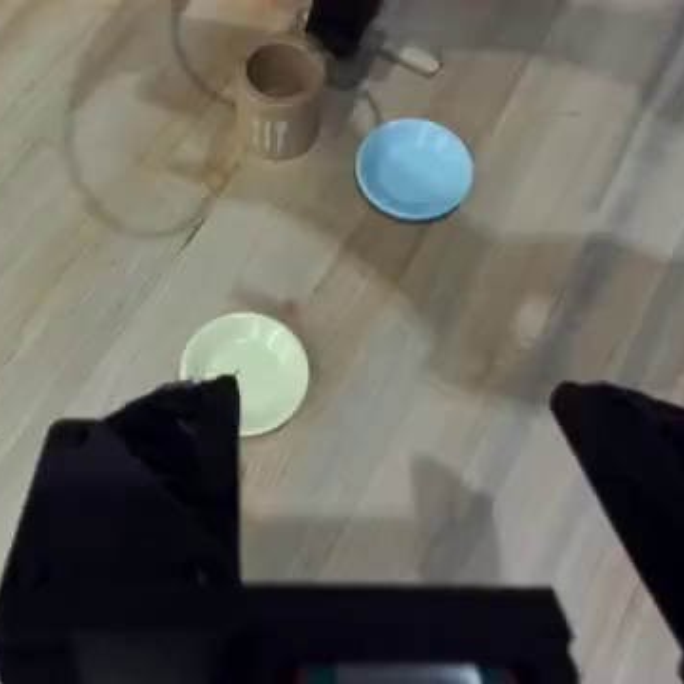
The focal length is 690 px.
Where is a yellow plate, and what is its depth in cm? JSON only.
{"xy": [244, 344], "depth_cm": 43.8}
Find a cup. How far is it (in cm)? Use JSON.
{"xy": [282, 75], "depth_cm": 47.0}
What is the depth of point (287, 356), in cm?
43.1
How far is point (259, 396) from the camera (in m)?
0.426
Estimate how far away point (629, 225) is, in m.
0.468
